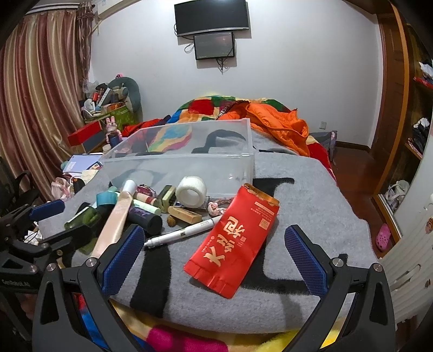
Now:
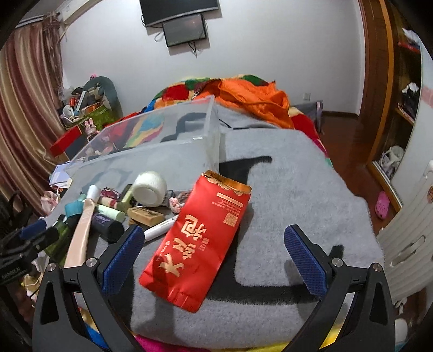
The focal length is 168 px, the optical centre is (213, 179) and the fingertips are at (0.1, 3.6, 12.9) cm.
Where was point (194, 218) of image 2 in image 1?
[235, 220]
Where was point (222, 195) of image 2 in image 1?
[259, 204]
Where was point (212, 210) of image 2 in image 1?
[250, 215]
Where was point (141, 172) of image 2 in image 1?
[185, 176]
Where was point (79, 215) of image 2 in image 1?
[112, 206]
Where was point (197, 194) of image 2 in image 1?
[238, 200]
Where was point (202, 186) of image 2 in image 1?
[243, 195]
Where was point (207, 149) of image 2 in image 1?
[248, 165]
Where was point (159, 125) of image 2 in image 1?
[183, 135]
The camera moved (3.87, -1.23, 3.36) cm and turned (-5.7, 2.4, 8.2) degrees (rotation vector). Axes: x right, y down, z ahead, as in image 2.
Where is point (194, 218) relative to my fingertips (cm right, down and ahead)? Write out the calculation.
Match in image 1: (235, 220)
Lens distortion: small
With the camera's turn undone = (235, 220) rotated by (5.7, -2.4, -8.2) degrees = (232, 200)
Shift in x = 232 - 194 = 38 px
Pixels from centre = 232 - 213 = 19 px
Depth = (focal length * move right - pixels from centre * move ahead) / shift = (168 * 3.87 - 19 * 3.36) / 38 = (650.16 - 63.84) / 38 = 586.32 / 38 = 15.4 cm
Right of the camera = (x - centre x) * depth / focal length = (194 - 213) * 15.4 / 168 = -1.7 cm
Down from the camera = (y - centre y) * depth / focal length = (218 - 179) * 15.4 / 168 = 3.6 cm
From the fingertips = (right, down, depth) - fingertips = (-1.7, 3.6, 15.4) - (0.1, 3.6, 12.9) = (-1.8, 0.0, 2.5) cm
If I closed now, would that point be between the fingertips? no
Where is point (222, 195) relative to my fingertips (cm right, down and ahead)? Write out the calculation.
Match in image 1: (259, 204)
Lens distortion: small
With the camera's turn undone = (259, 204) rotated by (5.7, -2.4, -8.2) degrees = (253, 181)
Shift in x = 253 - 222 = 31 px
Pixels from centre = 253 - 213 = 40 px
Depth = (focal length * move right - pixels from centre * move ahead) / shift = (168 * 3.87 - 40 * 3.36) / 31 = (650.16 - 134.4) / 31 = 515.76 / 31 = 16.6 cm
Right of the camera = (x - centre x) * depth / focal length = (222 - 213) * 16.6 / 168 = 0.9 cm
Down from the camera = (y - centre y) * depth / focal length = (195 - 179) * 16.6 / 168 = 1.6 cm
From the fingertips = (right, down, depth) - fingertips = (0.9, 1.6, 16.6) - (0.1, 3.6, 12.9) = (0.8, -2.0, 3.7) cm
If I closed now, would that point be between the fingertips? no
